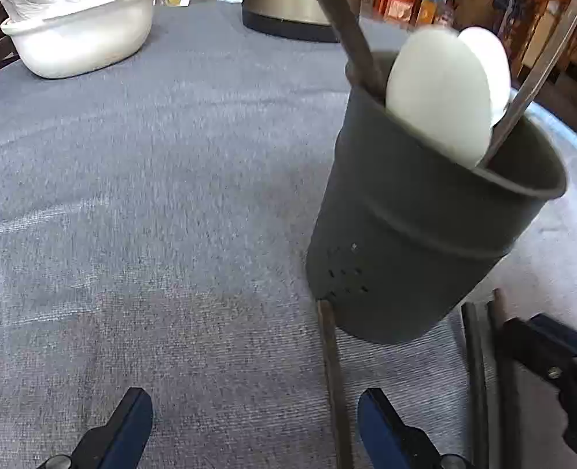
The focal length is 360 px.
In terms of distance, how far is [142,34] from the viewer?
1.167 feet

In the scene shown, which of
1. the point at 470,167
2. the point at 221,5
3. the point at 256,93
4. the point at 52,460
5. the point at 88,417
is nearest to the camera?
the point at 52,460

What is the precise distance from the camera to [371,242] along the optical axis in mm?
121

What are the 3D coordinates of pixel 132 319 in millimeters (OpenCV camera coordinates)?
(-70, 37, 146)

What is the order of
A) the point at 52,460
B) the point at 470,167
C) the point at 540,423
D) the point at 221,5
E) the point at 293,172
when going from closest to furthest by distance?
the point at 52,460 → the point at 470,167 → the point at 540,423 → the point at 293,172 → the point at 221,5

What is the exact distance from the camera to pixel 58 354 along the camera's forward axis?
0.423 ft

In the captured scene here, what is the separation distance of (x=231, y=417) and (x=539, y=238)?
28.4cm

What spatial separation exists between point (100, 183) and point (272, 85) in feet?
0.634

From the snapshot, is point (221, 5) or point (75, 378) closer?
point (75, 378)

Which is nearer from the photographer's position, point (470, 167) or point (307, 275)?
point (470, 167)

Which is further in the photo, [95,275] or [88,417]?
[95,275]

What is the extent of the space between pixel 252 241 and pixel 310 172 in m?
0.075

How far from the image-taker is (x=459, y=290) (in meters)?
0.123

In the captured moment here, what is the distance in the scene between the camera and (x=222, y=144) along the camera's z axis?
0.242 metres

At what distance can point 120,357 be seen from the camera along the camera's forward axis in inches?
5.27

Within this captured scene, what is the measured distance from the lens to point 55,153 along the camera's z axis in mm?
218

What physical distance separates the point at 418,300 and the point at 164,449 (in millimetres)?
114

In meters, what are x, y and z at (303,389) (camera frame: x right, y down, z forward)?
(0.007, 0.063, 0.137)

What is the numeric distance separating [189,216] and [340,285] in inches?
3.68

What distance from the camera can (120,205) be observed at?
0.625 feet

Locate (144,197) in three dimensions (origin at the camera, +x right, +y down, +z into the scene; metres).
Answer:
(-0.083, -0.024, 0.197)

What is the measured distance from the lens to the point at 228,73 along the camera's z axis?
333 mm

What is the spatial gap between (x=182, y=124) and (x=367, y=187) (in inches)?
7.47
